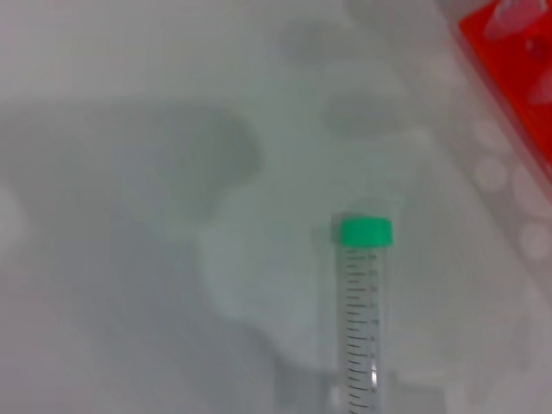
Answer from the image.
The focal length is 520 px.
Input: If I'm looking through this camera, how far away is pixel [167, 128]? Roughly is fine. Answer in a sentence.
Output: The camera is 22 centimetres from pixel [167, 128].
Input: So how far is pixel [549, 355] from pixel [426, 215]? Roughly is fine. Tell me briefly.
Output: roughly 9 centimetres
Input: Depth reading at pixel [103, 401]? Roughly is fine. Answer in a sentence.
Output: I'd estimate 20 centimetres.
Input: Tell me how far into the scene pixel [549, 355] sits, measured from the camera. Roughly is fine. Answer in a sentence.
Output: It's about 24 centimetres away.
